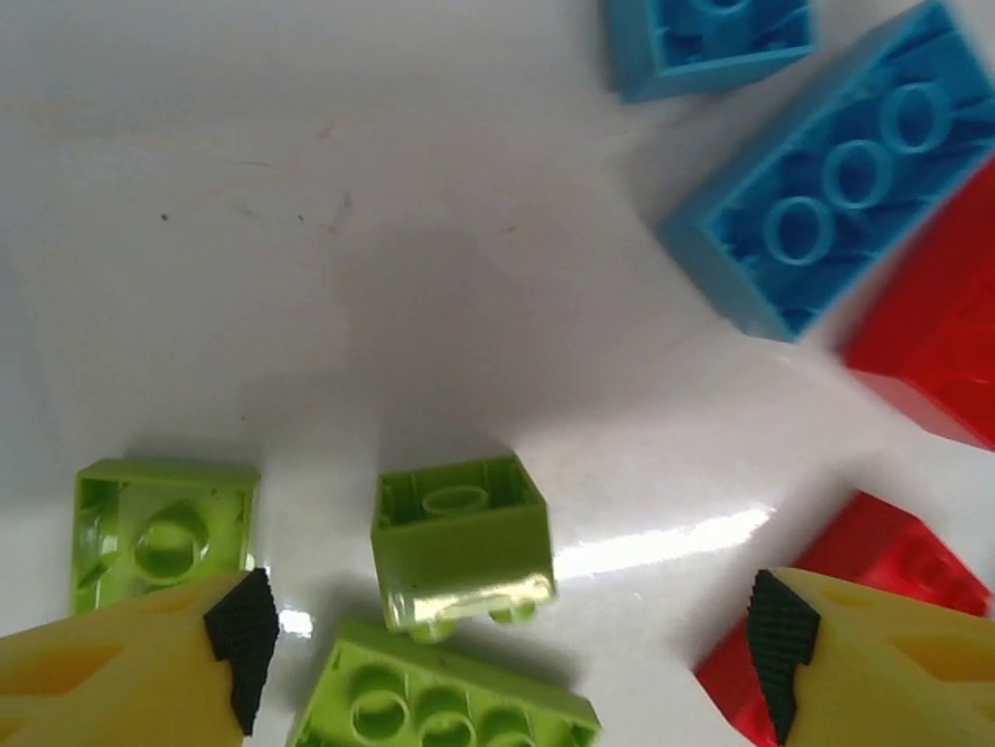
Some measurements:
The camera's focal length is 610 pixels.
To increase the gap between the small red lego located at [876, 545] and the lime green lego located at [160, 522] by moving only the small red lego located at [876, 545], do I sweep it left or right in the image?
[a] left
[b] right
=> b
If this image were mirrored left-to-right, would the small red lego located at [876, 545] then be to the left or right of the lime green lego located at [160, 522]?
[a] left
[b] right
=> a
